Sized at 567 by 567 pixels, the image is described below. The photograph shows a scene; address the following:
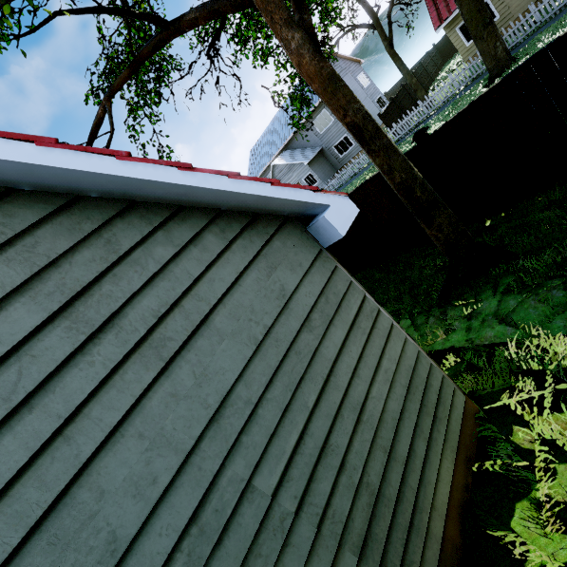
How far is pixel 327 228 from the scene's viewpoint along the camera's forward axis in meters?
3.16

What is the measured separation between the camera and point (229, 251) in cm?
271

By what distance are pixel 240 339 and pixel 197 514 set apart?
1.21 m

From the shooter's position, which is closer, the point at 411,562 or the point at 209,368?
the point at 209,368

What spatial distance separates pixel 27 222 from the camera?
195 centimetres

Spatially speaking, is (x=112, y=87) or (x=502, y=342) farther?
(x=112, y=87)

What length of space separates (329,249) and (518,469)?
7596 millimetres

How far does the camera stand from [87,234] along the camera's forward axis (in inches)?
83.6

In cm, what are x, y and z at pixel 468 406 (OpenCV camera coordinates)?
(240, 161, 396)

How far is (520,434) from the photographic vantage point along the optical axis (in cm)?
349

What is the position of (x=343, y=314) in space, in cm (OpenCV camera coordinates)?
(63, 33, 320)

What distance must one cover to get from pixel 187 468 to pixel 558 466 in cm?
373

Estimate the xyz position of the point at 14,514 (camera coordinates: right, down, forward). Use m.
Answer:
(-1.41, 1.21, 1.54)

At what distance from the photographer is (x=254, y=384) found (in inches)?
96.1

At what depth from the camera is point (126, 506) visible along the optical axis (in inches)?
70.1

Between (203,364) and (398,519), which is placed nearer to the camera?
(203,364)

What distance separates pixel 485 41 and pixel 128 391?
65.5ft

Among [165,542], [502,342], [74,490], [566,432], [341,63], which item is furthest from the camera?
[341,63]

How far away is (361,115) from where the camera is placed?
5.24 m

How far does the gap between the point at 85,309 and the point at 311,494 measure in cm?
223

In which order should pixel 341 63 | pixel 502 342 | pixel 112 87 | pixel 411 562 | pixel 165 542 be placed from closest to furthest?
pixel 165 542
pixel 411 562
pixel 502 342
pixel 112 87
pixel 341 63

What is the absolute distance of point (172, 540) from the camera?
6.05 feet

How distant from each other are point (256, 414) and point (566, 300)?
4.53 m
